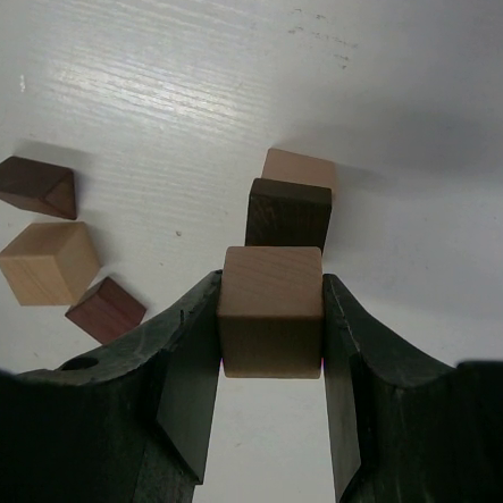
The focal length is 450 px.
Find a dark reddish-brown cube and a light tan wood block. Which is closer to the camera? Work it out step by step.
Dark reddish-brown cube: at (107, 312), depth ≈ 23.5 cm
Light tan wood block: at (284, 165), depth ≈ 18.4 cm
Comparison: 18.4 < 23.5
Answer: light tan wood block
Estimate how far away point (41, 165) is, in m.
0.20
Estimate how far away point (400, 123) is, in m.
0.18
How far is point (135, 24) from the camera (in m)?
0.17
